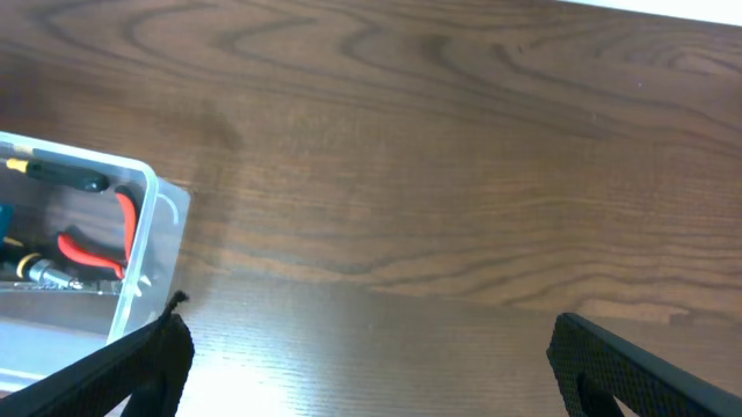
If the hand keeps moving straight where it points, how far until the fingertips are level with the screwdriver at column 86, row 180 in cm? 27.1 centimetres.
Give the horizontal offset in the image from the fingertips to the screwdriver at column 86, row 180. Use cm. From here, 27.9 centimetres to the left.
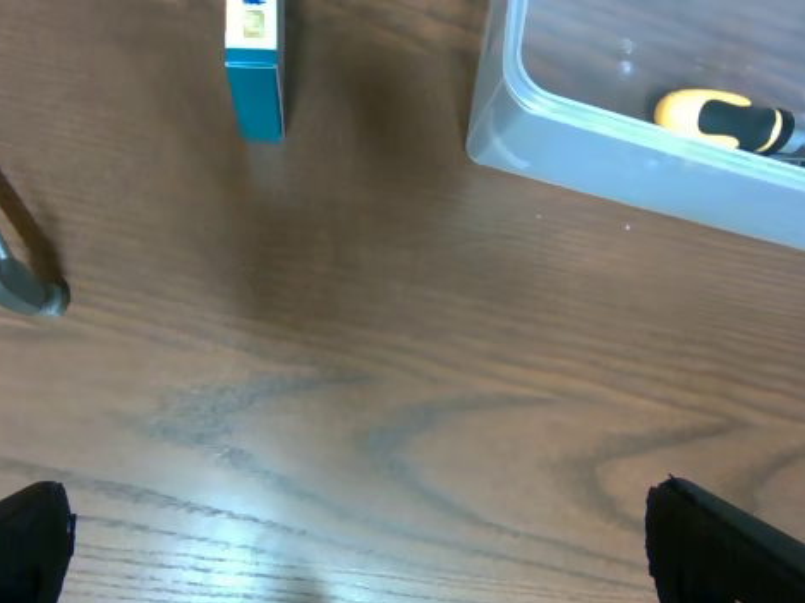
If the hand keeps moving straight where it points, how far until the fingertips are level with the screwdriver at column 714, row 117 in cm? 23.6 centimetres.
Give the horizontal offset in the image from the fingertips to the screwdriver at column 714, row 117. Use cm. From here, 18.0 centimetres to the right.
